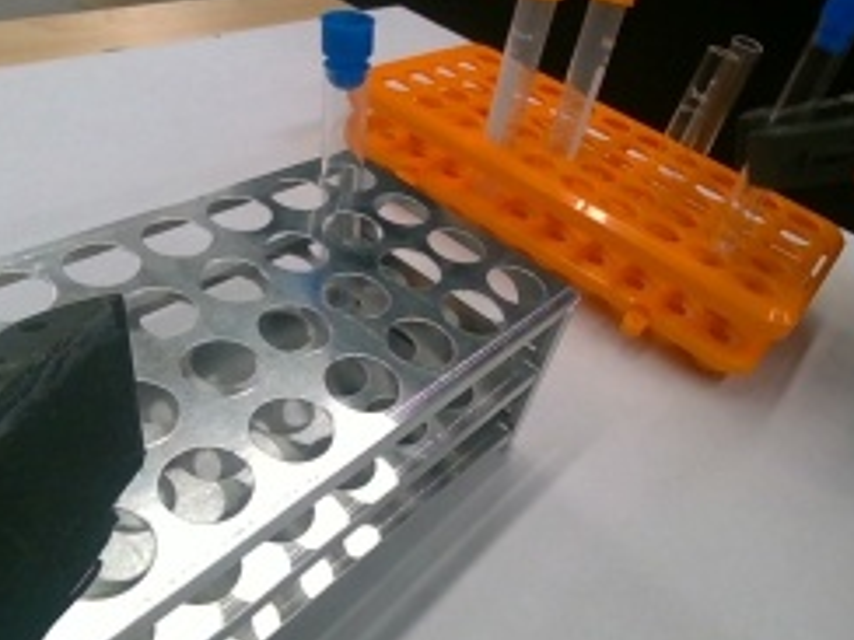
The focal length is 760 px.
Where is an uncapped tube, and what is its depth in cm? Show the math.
Position in the image: (712, 82)
Endpoints: (686, 140), (742, 36)
Size in the image = √((742 - 686)² + (140 - 36)²) = 118 px
True size ≈ 5.3 cm
Distance from the camera = focal length × true size / size in the image = 760 × 5.3 / 118 = 34.1 cm
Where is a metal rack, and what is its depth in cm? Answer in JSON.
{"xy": [267, 323], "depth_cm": 19.5}
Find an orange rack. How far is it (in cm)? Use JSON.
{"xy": [600, 204], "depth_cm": 34.4}
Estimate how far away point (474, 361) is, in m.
0.204
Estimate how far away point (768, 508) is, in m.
0.290
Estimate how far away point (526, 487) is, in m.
0.269
